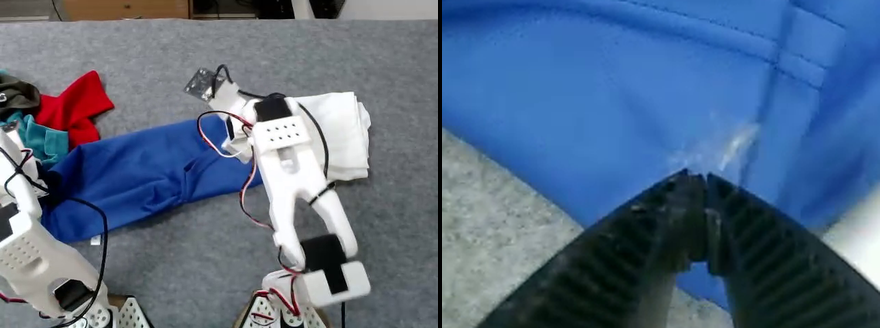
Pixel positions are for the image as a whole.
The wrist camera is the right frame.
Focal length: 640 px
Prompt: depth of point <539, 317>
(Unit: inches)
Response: 3.8 inches

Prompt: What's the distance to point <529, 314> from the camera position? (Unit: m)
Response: 0.097 metres

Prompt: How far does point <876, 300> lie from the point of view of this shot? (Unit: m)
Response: 0.096 metres

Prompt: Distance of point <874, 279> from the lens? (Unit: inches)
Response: 7.9 inches

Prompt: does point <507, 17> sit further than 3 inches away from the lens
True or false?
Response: true

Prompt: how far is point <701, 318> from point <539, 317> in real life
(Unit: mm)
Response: 133 millimetres

